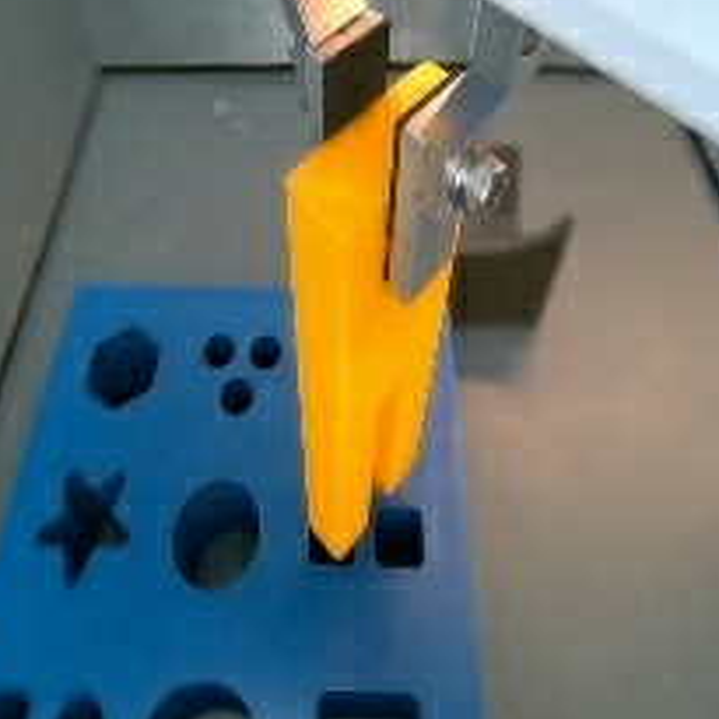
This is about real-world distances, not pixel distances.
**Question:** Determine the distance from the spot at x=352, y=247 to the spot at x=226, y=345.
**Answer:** 21.6 cm

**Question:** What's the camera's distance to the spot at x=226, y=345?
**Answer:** 32.2 cm, roughly.

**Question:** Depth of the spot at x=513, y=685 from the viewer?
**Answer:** 28.7 cm from the camera.

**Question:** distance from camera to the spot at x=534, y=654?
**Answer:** Roughly 29.4 cm.

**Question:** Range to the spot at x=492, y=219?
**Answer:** It's 42.4 cm away.

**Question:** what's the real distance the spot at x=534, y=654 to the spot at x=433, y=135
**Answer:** roughly 25.3 cm

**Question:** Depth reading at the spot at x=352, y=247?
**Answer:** The depth is 12.1 cm.

